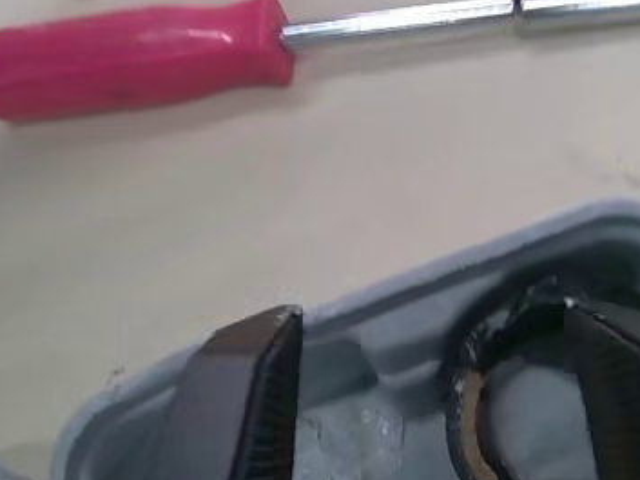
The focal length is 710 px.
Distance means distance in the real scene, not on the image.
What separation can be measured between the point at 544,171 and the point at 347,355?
6.3 cm

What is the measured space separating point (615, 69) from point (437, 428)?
94 millimetres

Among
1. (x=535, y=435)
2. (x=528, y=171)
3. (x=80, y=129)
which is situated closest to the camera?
(x=535, y=435)

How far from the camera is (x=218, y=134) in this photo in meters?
0.192

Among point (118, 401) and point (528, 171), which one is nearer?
point (118, 401)

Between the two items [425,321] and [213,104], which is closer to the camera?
[425,321]

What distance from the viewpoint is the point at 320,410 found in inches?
5.59

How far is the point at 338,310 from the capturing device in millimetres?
130

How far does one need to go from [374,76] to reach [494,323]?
0.084m

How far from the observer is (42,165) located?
0.675 ft

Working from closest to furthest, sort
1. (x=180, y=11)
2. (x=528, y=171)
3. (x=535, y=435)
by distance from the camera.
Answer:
(x=535, y=435) < (x=528, y=171) < (x=180, y=11)

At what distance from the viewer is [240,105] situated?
193 mm

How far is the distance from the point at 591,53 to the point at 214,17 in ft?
0.303

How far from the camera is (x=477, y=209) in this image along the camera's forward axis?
0.159 meters

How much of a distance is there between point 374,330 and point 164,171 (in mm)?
87

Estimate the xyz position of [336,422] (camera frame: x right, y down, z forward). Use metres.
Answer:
(0.003, 0.036, 0.140)

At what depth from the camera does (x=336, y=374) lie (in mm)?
139

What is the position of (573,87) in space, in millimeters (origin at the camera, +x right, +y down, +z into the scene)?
(60, -36, 165)

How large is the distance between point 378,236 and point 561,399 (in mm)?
58

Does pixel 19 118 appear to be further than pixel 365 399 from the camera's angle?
Yes

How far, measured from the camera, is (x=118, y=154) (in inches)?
7.84

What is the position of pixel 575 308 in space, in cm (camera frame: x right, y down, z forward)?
(3.4, 0.9, 9.3)

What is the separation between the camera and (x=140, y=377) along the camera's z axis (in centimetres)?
13.6
